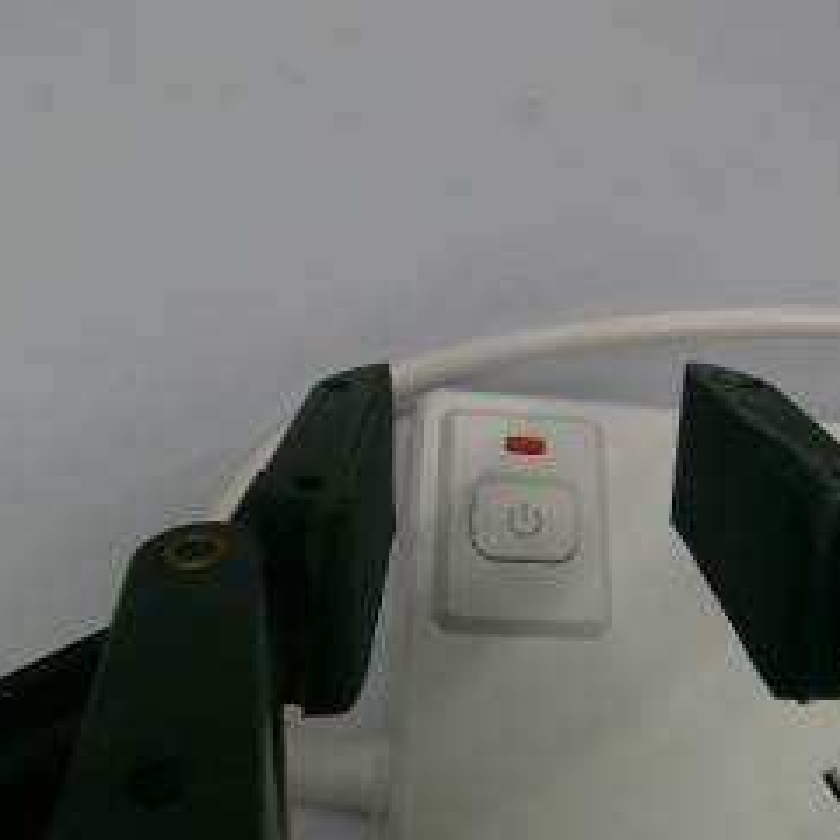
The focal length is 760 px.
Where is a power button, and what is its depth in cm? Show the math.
Pixel: (526, 516)
Opposite edges: (470, 521), (575, 521)
Size in the image = 575 - 470 = 105 px
True size ~ 1.8 cm
Depth = focal length * true size / size in the image = 760 * 1.8 / 105 = 13.0 cm
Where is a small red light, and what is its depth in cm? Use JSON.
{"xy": [519, 446], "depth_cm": 13.2}
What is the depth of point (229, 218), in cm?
17.3
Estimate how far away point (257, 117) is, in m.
0.186
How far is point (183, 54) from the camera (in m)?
0.190
